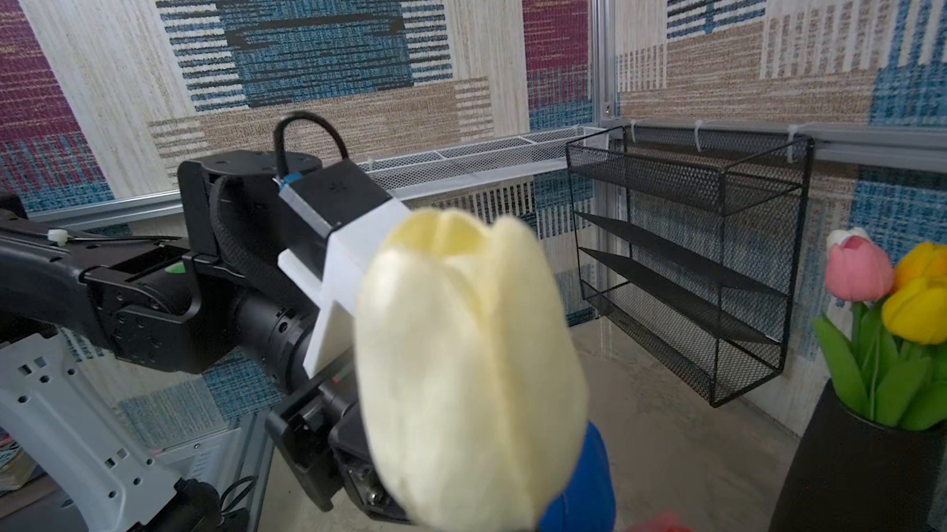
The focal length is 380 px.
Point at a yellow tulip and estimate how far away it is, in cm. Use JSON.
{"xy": [924, 311], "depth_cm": 24.1}
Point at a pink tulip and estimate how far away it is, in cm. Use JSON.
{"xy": [860, 274], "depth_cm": 27.2}
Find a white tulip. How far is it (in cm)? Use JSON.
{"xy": [476, 495], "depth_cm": 6.1}
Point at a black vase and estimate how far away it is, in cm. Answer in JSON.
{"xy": [857, 495], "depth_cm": 30.6}
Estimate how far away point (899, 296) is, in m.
0.253
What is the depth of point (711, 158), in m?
0.520
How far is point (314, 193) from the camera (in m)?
0.123
